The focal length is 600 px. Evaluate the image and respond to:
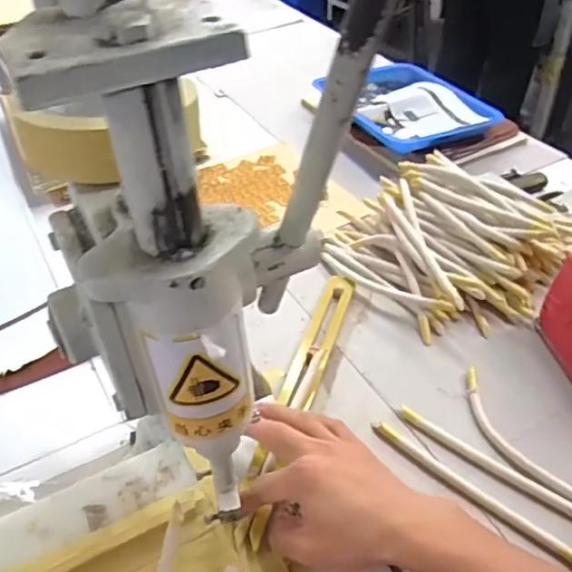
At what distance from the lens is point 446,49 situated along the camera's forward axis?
1994 mm

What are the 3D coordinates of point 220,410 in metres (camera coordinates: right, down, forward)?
(-0.037, 0.070, 0.337)

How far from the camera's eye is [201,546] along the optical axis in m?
0.448

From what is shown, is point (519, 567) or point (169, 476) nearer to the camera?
point (519, 567)

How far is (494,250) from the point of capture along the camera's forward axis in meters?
0.606

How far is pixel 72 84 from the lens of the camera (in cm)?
21.2

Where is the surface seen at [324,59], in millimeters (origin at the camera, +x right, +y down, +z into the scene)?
(76, -451, 1202)

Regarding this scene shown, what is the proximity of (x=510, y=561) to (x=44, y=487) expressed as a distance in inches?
15.67

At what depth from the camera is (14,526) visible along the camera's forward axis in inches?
18.39

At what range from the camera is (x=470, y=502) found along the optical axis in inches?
18.11

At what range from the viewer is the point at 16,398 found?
2.076 ft

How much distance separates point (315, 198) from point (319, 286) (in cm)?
32.6

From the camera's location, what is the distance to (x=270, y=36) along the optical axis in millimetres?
1287

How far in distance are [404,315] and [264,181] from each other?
0.390m

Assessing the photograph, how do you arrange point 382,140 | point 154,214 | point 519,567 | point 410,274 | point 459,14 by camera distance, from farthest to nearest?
point 459,14 → point 382,140 → point 410,274 → point 519,567 → point 154,214

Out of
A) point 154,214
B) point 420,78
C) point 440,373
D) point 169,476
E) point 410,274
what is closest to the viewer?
point 154,214

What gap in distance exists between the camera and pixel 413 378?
562 mm

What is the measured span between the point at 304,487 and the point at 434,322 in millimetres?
256

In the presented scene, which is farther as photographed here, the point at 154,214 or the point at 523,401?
the point at 523,401

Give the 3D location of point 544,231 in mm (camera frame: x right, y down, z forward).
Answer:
(256, -54, 588)

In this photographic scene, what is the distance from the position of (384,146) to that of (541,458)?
0.556 metres

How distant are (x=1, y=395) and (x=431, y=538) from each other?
469 millimetres

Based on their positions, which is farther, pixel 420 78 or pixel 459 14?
pixel 459 14
